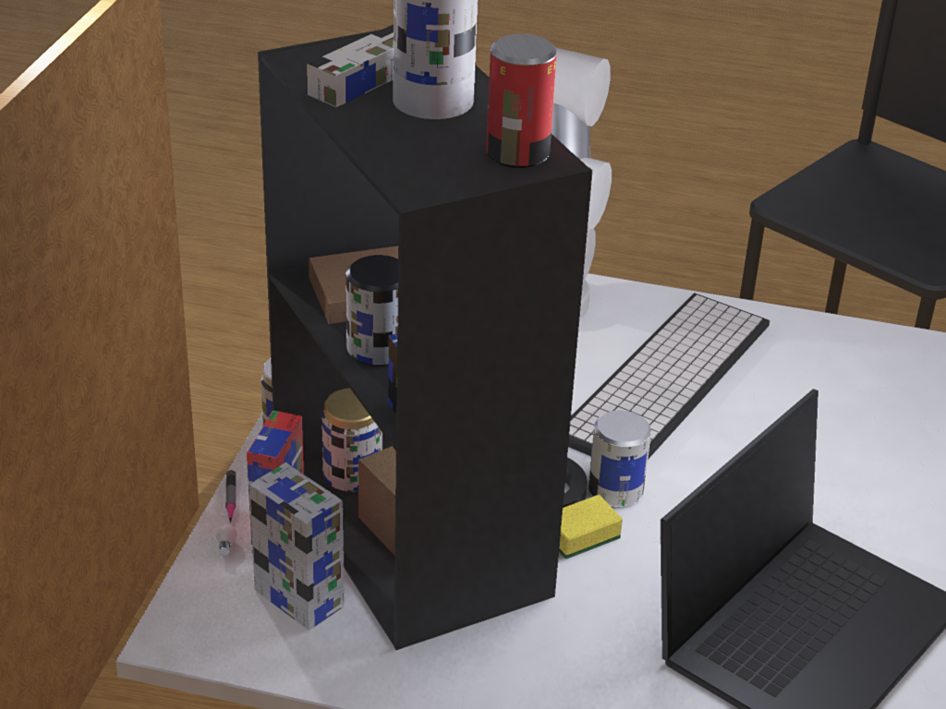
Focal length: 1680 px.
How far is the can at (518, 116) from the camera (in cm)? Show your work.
Actual span ≈ 13.4 cm
Endpoints: (515, 167), (524, 34)
Span in pixels = √((524 - 515)² + (167 - 34)²) = 133 px
Depth = focal length · actual span / span in pixels = 1680 · 13.4 / 133 = 169.3 cm
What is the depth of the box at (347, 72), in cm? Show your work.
Actual span ≈ 10.6 cm
Endpoints: (307, 91), (393, 52)
Span in pixels = √((393 - 307)² + (91 - 52)²) = 94 px
Depth = focal length · actual span / span in pixels = 1680 · 10.6 / 94 = 189.4 cm
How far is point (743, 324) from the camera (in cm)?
254.9
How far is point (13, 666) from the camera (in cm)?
249.5
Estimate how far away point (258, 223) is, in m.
4.042
